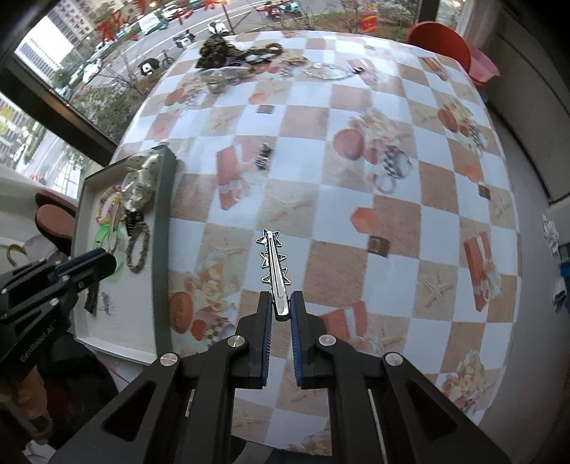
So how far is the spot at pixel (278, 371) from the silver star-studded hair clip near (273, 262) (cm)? 15.4 cm
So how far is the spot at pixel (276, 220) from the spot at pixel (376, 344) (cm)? 17.9 cm
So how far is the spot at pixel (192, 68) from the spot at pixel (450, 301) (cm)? 62.8 cm
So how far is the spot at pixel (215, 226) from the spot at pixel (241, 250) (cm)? 4.5 cm
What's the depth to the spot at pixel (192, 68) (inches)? 13.7 in
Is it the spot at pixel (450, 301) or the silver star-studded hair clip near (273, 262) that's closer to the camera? The silver star-studded hair clip near (273, 262)
